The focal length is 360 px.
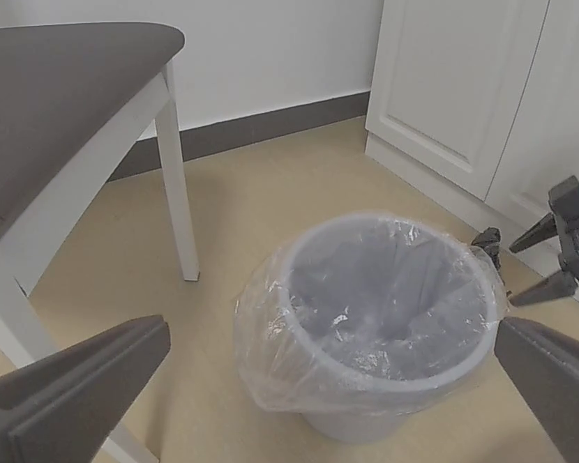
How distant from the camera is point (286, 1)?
806 millimetres

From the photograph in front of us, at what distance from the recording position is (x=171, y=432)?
18.51 inches

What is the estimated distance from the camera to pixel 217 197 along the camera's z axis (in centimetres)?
85.1

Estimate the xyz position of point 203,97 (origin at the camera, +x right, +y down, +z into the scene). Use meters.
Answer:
(-0.227, -0.333, 0.871)

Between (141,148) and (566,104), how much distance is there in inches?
36.80

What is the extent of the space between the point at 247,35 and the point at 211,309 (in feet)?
2.15

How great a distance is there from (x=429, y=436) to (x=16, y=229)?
53.3cm

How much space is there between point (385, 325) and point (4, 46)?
0.59 m

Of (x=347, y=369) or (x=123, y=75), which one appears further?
(x=347, y=369)

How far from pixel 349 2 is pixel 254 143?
1.674ft

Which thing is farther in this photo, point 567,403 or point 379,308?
point 379,308

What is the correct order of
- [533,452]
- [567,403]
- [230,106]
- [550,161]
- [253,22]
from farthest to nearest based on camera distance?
[230,106] > [253,22] > [550,161] > [533,452] > [567,403]

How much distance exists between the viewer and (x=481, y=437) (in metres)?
0.46

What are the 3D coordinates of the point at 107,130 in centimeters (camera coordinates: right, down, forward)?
(-15.7, -8.0, 28.3)

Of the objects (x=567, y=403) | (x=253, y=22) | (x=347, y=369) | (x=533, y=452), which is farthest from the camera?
(x=253, y=22)

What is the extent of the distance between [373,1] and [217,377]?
1065 millimetres

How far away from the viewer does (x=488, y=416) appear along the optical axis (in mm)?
480

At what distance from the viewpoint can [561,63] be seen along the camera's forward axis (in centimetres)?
46.1

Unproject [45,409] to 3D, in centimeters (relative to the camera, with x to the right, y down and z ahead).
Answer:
(-4.4, 3.4, 5.8)

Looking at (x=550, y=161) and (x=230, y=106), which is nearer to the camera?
(x=550, y=161)

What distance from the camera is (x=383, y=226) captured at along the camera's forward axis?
44.8cm

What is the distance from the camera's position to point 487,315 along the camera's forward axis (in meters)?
0.34

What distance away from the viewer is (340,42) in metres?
0.97
